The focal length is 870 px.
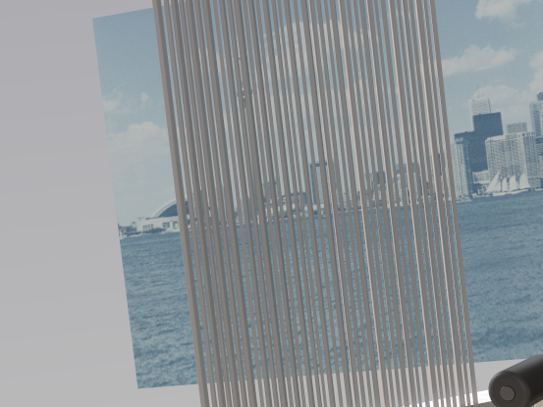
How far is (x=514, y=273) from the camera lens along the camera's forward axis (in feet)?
104

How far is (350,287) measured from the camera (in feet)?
10.6

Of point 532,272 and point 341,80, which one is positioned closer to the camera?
point 341,80

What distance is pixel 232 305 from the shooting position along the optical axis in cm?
305

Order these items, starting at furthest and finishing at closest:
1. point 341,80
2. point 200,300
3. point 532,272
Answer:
point 532,272
point 341,80
point 200,300

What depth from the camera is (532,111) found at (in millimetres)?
31665

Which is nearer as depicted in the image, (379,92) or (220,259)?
(220,259)

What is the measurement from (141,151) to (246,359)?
31386 millimetres

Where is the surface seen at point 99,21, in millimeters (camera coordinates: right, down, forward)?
(-6724, -7123, 34186)

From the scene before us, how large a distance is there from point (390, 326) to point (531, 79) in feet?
98.7

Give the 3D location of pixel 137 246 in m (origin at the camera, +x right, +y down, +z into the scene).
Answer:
(-5.25, 1.69, 33.96)

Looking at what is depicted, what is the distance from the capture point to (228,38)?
3135mm

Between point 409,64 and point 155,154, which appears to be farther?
point 155,154

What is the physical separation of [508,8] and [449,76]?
3.05 metres

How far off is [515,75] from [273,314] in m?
30.3

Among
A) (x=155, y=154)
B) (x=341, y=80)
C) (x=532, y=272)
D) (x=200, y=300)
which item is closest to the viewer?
(x=200, y=300)

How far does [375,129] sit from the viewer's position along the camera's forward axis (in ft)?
10.8

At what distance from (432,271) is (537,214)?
29592 mm

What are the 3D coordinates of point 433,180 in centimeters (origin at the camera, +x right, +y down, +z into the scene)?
(586, -80, 3218)

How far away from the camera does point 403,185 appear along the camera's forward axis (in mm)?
3320

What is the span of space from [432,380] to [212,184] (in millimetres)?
1129

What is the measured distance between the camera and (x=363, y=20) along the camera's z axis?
10.8 ft

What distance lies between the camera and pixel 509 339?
1250 inches
